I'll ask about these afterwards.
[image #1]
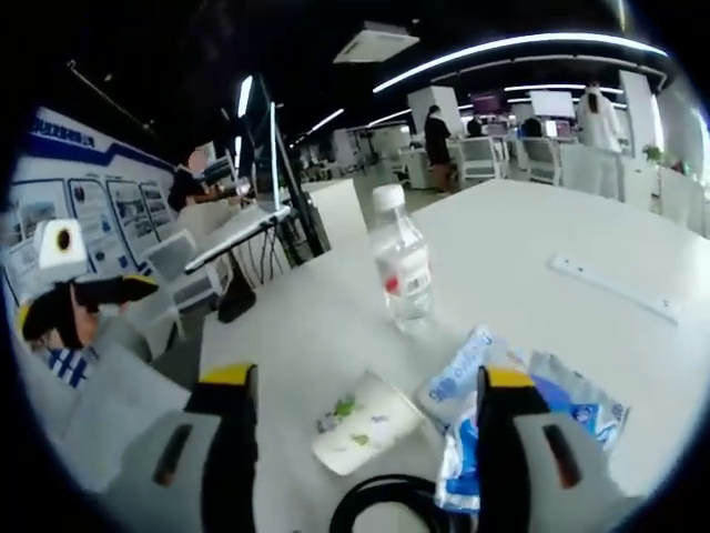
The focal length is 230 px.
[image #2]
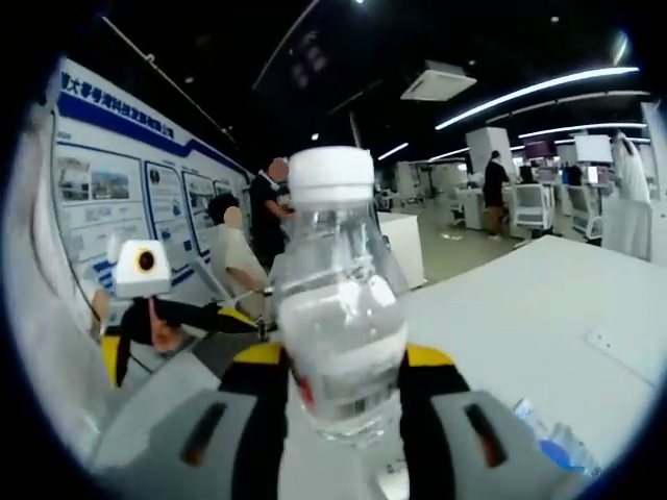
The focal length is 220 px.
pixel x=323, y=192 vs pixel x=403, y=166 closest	Pixel x=323, y=192.
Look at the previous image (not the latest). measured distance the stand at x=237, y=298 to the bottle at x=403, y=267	38.8 centimeters.
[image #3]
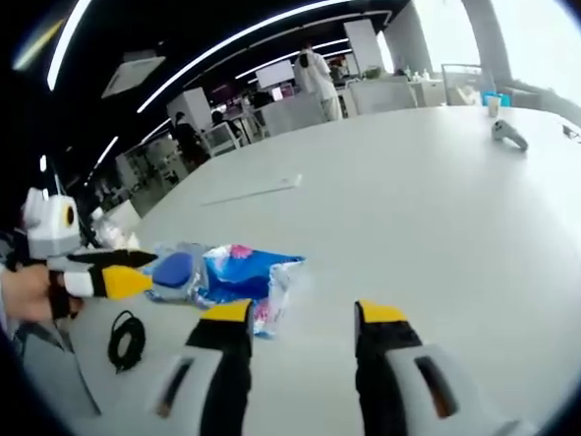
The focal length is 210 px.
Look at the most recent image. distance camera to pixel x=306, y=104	139.5 centimeters.
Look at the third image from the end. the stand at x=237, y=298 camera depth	45.2 centimeters.
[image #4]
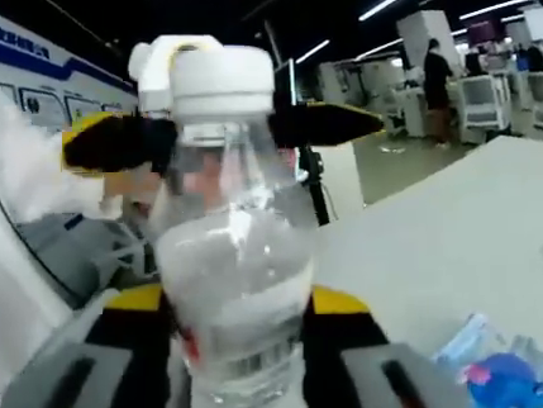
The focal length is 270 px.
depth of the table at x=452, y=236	41.7 centimeters.
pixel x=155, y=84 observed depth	16.1 centimeters.
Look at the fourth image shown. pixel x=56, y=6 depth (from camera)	147.6 centimeters.
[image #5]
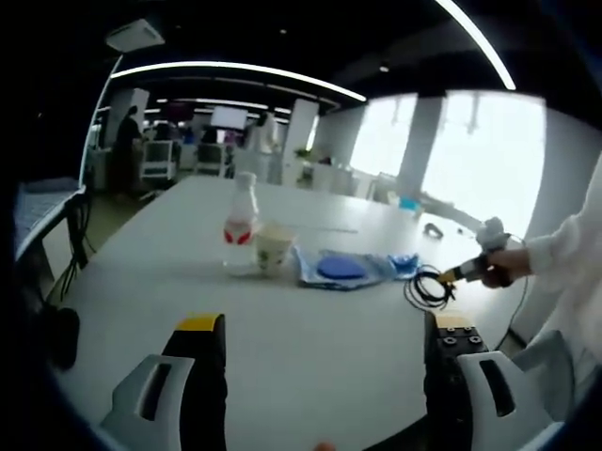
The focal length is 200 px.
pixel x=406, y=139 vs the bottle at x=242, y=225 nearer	The bottle at x=242, y=225.
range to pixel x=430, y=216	155.4 centimeters.
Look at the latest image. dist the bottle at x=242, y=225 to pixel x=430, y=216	167.0 centimeters.
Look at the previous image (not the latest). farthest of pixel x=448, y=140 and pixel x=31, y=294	Pixel x=448, y=140.
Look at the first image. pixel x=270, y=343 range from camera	33.2 centimeters.
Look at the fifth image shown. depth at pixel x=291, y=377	18.3 centimeters.
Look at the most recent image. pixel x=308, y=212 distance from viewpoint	77.0 centimeters.
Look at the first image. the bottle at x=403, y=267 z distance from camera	23.5 centimeters.
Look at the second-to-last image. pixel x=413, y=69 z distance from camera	430.7 centimeters.
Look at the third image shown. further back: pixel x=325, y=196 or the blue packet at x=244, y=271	Pixel x=325, y=196.
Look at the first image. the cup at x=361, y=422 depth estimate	13.9 centimeters.
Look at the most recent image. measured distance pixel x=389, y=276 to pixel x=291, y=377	33.0 centimeters.
